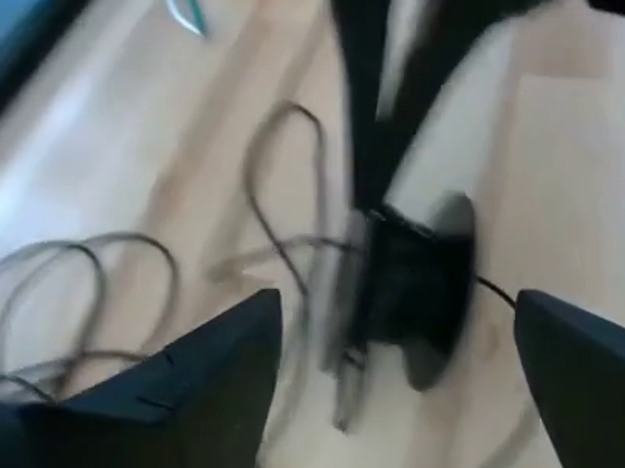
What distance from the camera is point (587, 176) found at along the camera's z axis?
21.5 centimetres

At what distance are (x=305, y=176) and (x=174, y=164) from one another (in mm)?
77

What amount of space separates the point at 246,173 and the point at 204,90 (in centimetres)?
7.7

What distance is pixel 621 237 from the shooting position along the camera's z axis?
19.7 centimetres

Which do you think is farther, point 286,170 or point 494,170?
point 286,170

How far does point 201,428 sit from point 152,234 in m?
0.204

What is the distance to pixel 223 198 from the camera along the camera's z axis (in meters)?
0.258

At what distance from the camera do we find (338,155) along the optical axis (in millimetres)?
255

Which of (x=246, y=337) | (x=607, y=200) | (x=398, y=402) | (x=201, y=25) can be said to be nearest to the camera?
(x=246, y=337)

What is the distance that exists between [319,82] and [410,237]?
0.160 m

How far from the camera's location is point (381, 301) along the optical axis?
15.5cm

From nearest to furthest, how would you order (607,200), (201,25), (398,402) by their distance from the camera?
1. (398,402)
2. (607,200)
3. (201,25)

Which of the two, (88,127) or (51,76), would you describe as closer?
(88,127)

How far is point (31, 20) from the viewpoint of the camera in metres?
0.362

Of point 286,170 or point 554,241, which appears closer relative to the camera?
point 554,241

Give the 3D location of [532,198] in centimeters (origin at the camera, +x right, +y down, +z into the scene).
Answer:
(9.8, -1.6, 21.6)

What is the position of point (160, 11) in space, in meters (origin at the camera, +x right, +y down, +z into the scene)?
(-0.108, -0.159, 0.362)

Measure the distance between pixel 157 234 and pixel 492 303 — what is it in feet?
0.536

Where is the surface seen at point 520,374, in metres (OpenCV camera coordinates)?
(0.077, 0.052, 0.179)

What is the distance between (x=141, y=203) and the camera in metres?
0.270

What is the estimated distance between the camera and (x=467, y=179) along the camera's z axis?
229 mm

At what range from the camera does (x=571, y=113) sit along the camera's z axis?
23.4cm
